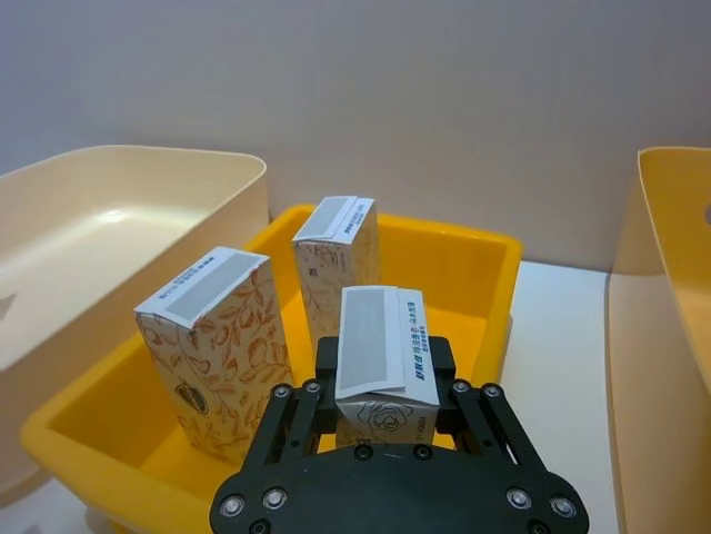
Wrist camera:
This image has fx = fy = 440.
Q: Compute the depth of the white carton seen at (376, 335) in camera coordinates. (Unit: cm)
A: 16.4 centimeters
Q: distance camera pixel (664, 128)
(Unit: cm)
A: 32.1 centimeters
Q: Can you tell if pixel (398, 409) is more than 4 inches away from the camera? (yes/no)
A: yes
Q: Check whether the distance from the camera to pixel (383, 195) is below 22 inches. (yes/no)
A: yes
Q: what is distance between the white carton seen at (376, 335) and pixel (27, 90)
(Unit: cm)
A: 57.4 centimeters
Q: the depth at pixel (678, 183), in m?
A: 0.319 meters
